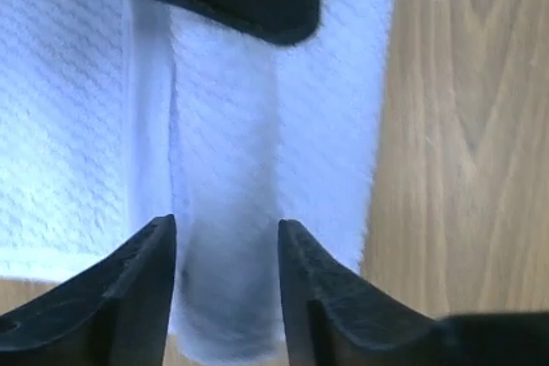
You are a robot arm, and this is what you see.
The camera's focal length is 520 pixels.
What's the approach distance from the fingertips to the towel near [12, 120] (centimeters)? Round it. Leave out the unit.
5
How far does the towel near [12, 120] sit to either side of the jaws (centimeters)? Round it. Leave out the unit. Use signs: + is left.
+8
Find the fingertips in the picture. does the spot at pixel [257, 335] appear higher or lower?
lower
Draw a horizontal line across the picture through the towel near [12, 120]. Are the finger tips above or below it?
below
